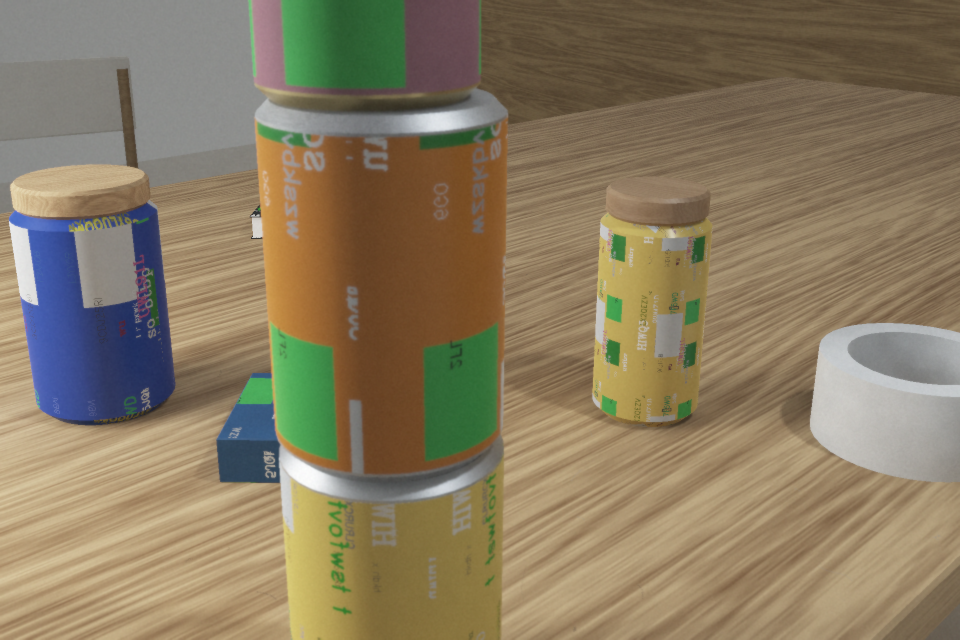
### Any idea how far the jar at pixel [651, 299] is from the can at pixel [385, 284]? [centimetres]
30.4 cm

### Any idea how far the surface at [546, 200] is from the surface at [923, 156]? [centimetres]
53.6 cm

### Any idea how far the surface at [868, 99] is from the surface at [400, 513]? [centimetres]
163.8 cm

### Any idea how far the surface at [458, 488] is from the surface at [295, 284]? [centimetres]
8.0 cm

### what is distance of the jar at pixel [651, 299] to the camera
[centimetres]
57.7 cm

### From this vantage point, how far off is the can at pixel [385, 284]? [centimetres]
29.6 cm

